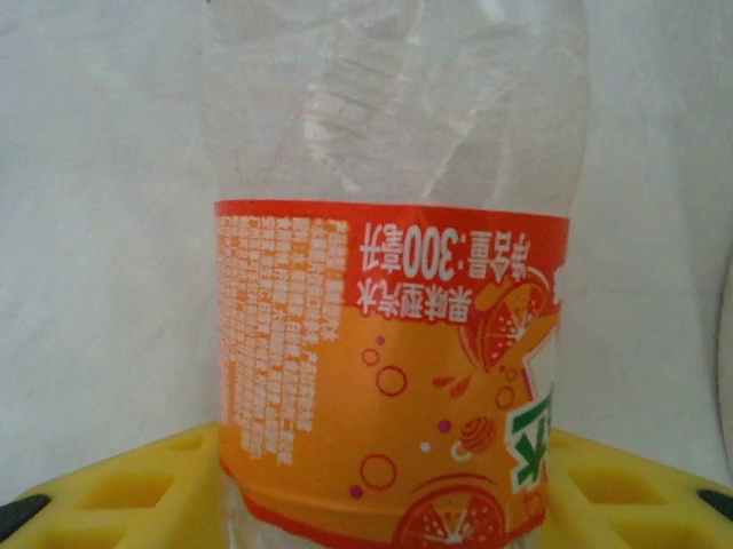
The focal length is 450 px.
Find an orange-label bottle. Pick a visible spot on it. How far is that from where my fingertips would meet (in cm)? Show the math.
Where the fingertips would meet: at (368, 445), depth: about 9.3 cm
Orange-label bottle: at (391, 331), depth: about 5.7 cm
Ahead = object depth - fingertip depth = 5.7 - 9.3 = -3.6 cm
Right of the fingertips: about 0.2 cm
Down from the fingertips: about -2.8 cm
Distance = sqrt(ahead^2 + right^2 + down^2) = sqrt((-3.6)^2 + 0.2^2 + (-2.8)^2) = 4.6 cm
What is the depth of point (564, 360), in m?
0.116
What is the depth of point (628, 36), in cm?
11.6
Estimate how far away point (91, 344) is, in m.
0.108
